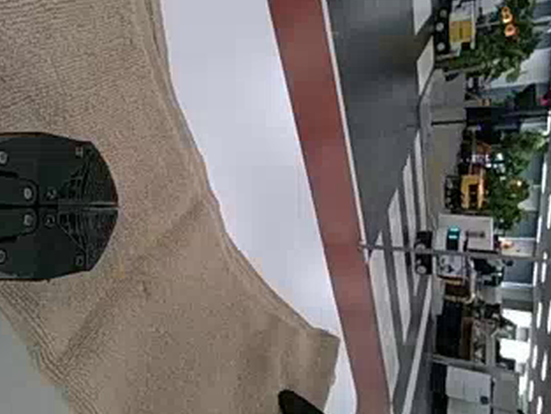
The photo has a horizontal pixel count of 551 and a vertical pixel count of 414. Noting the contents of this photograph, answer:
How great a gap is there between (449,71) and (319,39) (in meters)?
6.287

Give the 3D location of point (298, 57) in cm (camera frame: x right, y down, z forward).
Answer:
(13.8, -92.5, 236.6)

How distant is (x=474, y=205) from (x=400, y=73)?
496.0cm

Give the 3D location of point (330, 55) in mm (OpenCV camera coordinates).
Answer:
(396, -1114, 2835)

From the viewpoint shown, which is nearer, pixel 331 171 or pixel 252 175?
pixel 252 175

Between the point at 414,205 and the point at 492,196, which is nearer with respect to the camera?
the point at 414,205

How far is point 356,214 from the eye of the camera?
3.492 meters

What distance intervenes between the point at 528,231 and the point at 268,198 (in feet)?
43.802

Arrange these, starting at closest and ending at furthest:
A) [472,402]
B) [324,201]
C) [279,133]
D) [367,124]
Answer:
[279,133] → [324,201] → [367,124] → [472,402]

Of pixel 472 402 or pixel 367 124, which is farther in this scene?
pixel 472 402

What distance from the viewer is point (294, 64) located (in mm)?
2318

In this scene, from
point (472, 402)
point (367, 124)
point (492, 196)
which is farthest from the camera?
point (492, 196)

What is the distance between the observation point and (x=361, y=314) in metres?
3.703

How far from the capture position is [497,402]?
7.730 meters

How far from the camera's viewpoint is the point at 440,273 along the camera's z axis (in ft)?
19.703

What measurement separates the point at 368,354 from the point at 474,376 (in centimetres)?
504.5

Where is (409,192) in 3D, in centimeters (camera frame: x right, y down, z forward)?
(190.7, -20.2, 563.5)

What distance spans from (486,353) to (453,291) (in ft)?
5.513

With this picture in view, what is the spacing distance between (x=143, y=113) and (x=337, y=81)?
2897mm

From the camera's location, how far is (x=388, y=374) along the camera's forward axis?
15.463 feet

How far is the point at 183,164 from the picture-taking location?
0.980 ft

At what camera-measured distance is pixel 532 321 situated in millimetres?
10357

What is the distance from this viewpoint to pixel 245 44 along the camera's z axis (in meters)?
0.377
